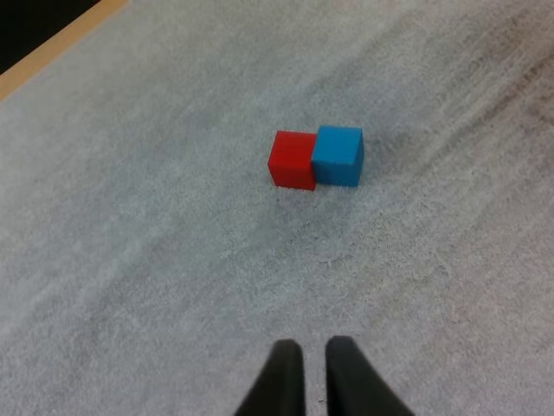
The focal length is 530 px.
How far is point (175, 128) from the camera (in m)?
0.565
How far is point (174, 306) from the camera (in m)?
0.469
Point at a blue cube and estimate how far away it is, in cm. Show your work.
Pixel: (338, 156)
Edges: (335, 185), (339, 128)
Span in pixels = sqrt((339 - 335)^2 + (185 - 128)^2) = 57 px
Real span ≈ 5.3 cm
Distance = focal length * real span / span in pixels = 530 * 5.3 / 57 = 49.3 cm
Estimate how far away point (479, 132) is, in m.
0.498
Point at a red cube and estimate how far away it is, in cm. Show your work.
Pixel: (289, 164)
Edges: (291, 187), (295, 132)
Span in pixels = sqrt((295 - 291)^2 + (187 - 132)^2) = 55 px
Real span ≈ 5.3 cm
Distance = focal length * real span / span in pixels = 530 * 5.3 / 55 = 51.1 cm
